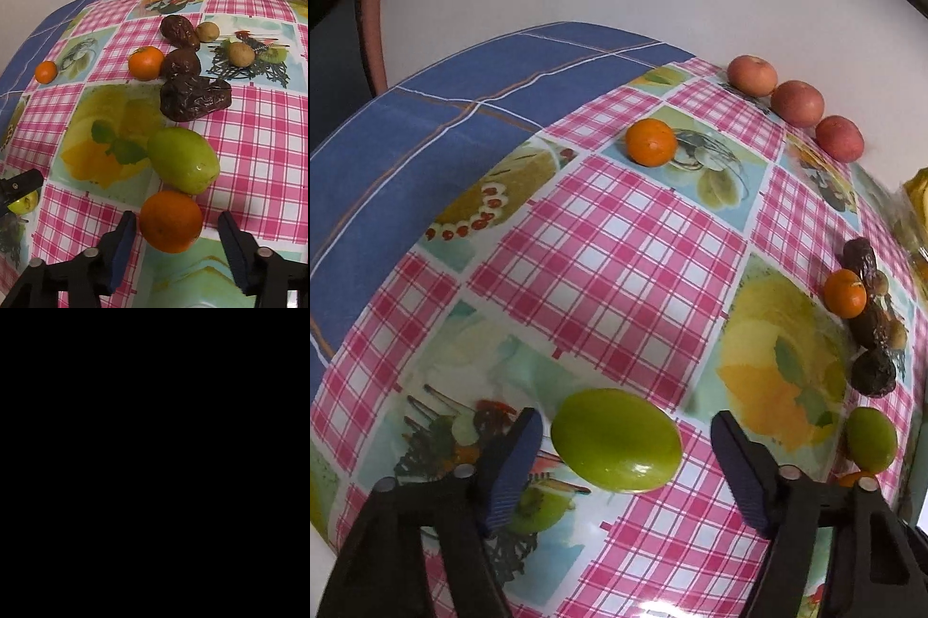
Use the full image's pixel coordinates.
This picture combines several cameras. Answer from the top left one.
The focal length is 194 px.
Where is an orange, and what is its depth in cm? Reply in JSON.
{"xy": [171, 221], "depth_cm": 10.4}
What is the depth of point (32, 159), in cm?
18.9
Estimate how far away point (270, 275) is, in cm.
5.8
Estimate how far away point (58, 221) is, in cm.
15.6
